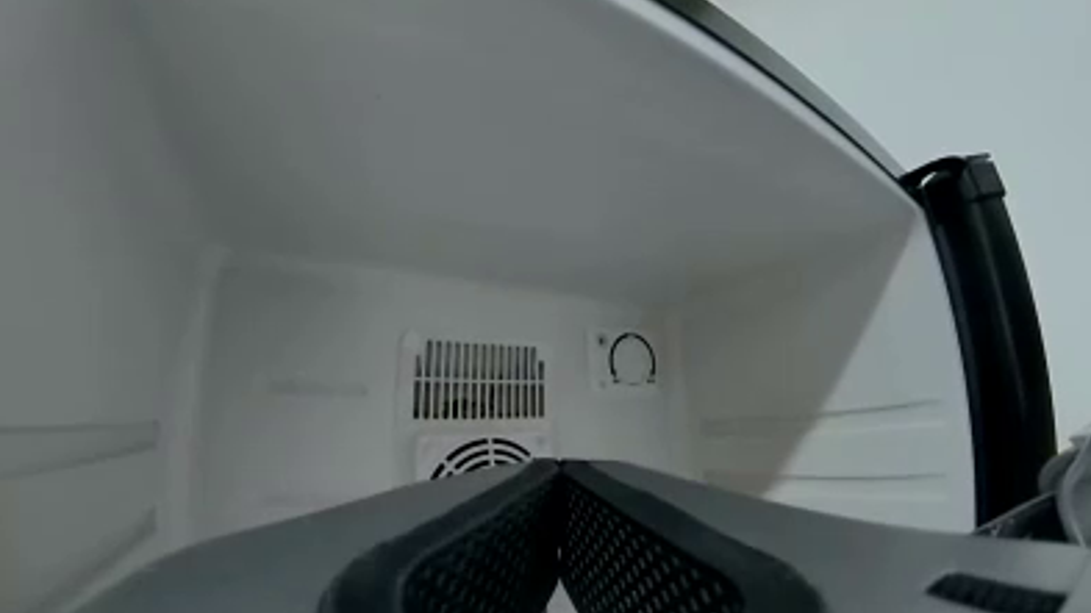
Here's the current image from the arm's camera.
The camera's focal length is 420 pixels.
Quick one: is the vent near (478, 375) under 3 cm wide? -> Nope.
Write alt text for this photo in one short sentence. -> A gripper points into an empty white compartment with vents on its back wall.
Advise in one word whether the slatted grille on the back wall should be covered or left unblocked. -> Unblocked
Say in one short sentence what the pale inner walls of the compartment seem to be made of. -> They seem to be made of smooth molded plastic.
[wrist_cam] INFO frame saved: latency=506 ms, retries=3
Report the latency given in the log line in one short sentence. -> The logged latency is 506 ms.
